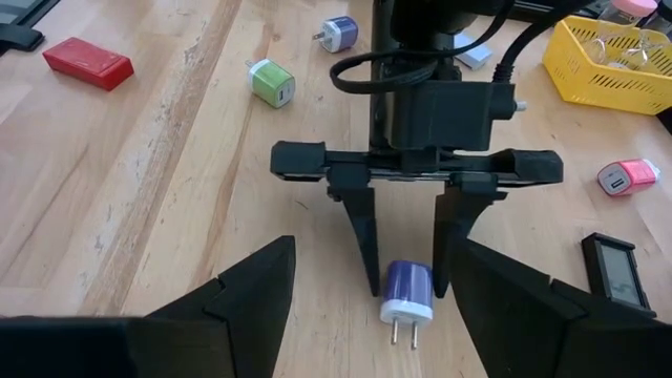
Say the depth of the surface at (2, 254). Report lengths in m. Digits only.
0.213
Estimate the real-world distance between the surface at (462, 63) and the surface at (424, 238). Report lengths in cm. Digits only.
27.0
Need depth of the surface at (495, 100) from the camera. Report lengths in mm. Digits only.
158
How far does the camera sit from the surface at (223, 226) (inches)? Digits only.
9.8
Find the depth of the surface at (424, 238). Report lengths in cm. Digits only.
26.9
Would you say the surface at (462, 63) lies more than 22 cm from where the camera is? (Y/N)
Y
